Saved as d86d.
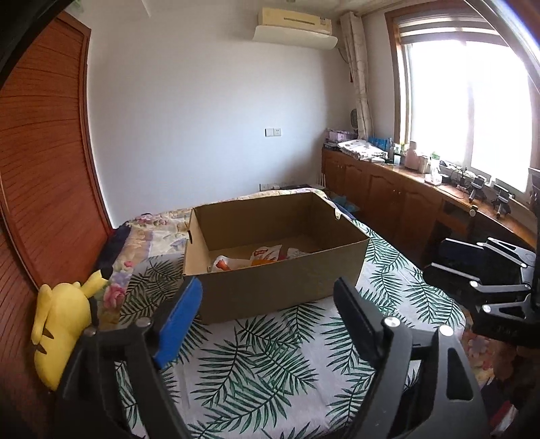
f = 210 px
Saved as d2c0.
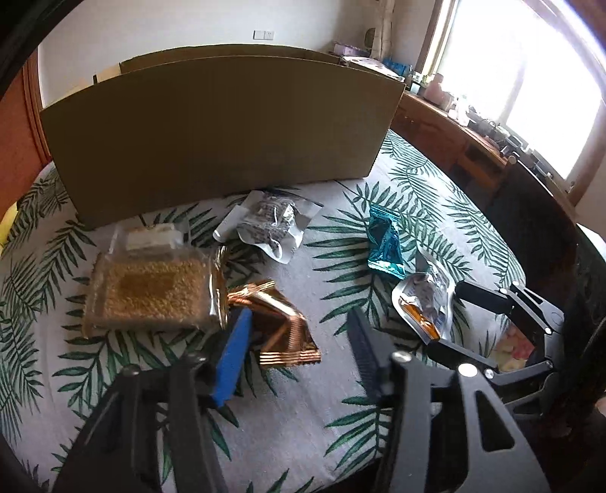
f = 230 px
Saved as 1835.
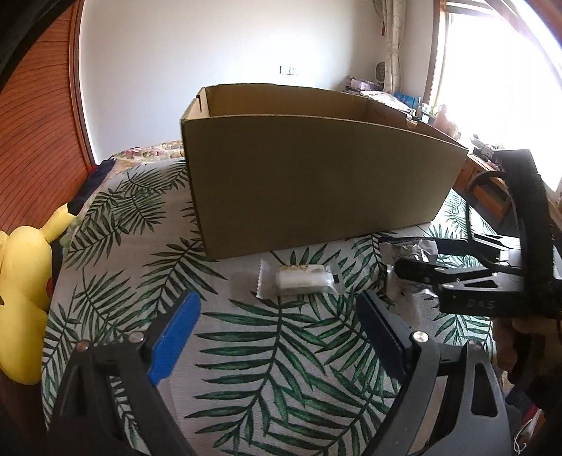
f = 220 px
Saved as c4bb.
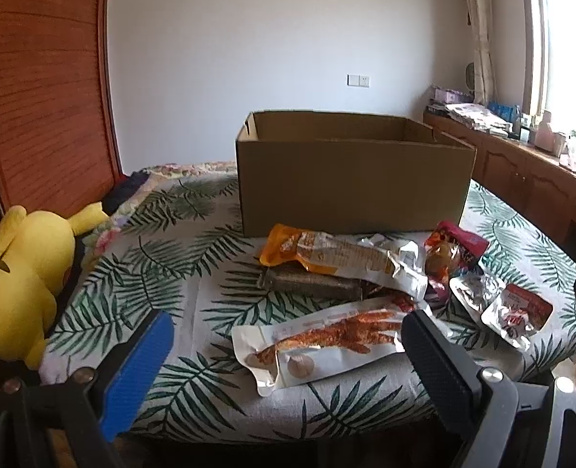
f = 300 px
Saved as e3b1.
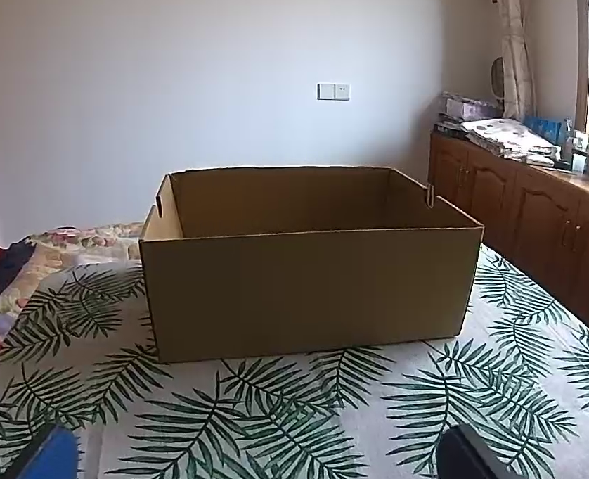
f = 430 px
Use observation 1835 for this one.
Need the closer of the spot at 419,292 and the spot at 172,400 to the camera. the spot at 172,400
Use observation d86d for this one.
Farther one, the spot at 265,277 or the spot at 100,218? the spot at 100,218
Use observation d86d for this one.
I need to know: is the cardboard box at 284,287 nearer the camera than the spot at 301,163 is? yes
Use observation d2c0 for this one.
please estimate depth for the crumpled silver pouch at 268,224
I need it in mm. 161mm
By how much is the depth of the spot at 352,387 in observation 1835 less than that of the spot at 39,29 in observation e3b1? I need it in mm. 1596mm
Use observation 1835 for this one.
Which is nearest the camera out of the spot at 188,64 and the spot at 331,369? the spot at 331,369
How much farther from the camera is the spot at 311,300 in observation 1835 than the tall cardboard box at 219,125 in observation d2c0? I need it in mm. 26mm
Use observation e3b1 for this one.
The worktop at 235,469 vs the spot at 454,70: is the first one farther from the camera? no
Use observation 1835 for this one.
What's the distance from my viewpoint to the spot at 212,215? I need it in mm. 149mm
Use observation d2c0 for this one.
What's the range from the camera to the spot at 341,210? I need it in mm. 212mm
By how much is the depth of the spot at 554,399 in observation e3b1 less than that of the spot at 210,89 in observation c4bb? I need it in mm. 1574mm
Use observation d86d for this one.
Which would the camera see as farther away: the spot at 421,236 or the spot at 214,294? the spot at 421,236
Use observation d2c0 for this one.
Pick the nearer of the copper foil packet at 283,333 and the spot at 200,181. the copper foil packet at 283,333
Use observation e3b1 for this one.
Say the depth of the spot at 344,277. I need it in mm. 365mm
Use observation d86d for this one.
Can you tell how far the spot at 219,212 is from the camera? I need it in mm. 476mm
